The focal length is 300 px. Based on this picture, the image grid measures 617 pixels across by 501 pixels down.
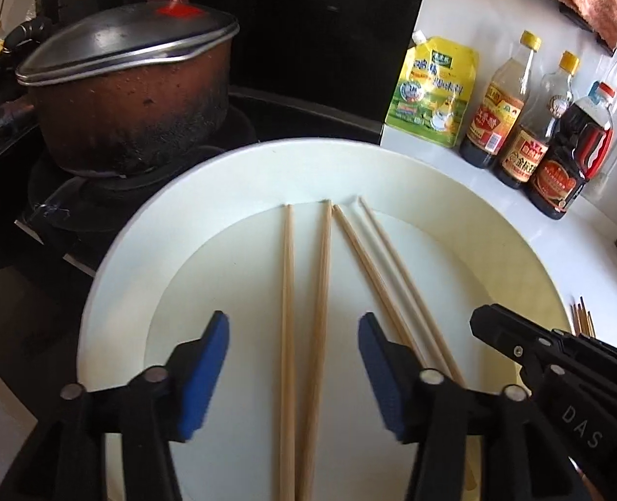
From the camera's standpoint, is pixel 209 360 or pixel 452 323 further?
pixel 452 323

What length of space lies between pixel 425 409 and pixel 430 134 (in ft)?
1.51

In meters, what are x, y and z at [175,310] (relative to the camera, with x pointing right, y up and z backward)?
(-0.081, -0.038, -0.169)

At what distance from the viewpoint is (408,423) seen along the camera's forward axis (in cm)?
6.4

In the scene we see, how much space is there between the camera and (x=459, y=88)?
383mm

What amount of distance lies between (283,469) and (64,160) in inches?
10.00

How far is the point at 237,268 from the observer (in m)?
0.20

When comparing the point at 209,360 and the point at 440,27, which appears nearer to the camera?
the point at 209,360

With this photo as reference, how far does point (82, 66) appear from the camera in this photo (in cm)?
11.0

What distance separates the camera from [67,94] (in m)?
0.12

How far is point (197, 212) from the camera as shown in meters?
0.18

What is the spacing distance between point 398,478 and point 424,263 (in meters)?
0.16

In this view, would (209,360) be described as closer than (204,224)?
Yes

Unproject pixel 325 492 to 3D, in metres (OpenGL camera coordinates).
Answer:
(0.011, -0.126, -0.118)

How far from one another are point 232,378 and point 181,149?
164 mm

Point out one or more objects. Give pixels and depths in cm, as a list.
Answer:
- white plate (123, 267): 12.9 cm
- scorched red pot (133, 110): 15.0 cm

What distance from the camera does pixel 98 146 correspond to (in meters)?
0.16

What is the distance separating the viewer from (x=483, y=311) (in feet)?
0.46
